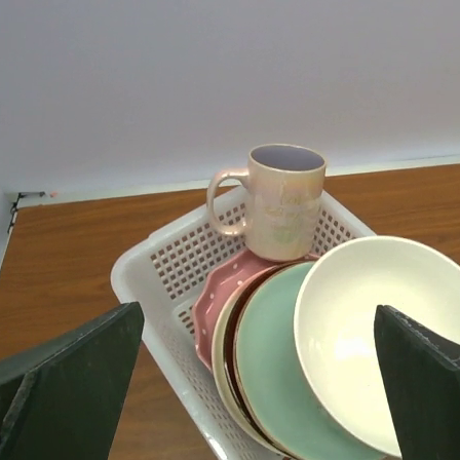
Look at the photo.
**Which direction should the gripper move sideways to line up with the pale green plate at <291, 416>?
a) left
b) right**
b)

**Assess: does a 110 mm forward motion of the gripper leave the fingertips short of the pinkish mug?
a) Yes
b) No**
a)

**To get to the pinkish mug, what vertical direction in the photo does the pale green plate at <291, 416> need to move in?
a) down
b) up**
b)

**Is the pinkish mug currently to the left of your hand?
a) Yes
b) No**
b)

